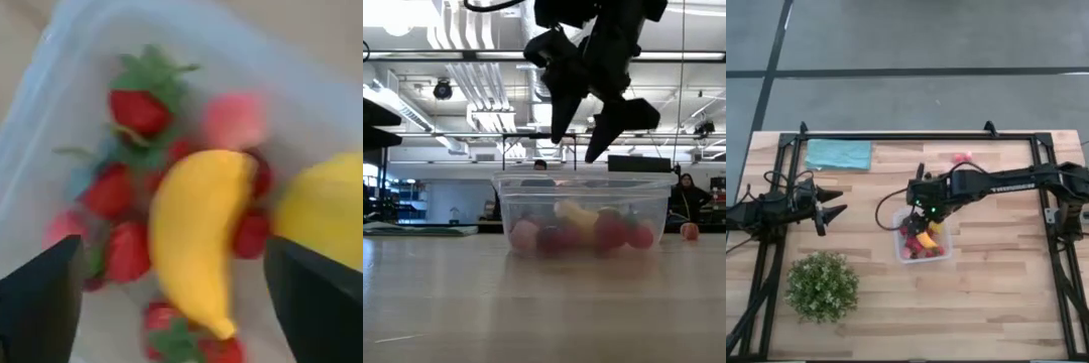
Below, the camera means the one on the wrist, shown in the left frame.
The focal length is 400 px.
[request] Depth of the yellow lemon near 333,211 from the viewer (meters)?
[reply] Maybe 0.181 meters.
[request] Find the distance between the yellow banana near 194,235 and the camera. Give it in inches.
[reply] I'd estimate 7.2 inches.
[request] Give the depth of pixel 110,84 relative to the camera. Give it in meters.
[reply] I'd say 0.203 meters.
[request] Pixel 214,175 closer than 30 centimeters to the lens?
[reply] Yep
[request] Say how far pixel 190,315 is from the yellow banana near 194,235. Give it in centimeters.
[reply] ~4.2 centimeters
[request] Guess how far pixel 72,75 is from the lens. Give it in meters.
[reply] Looks like 0.182 meters.
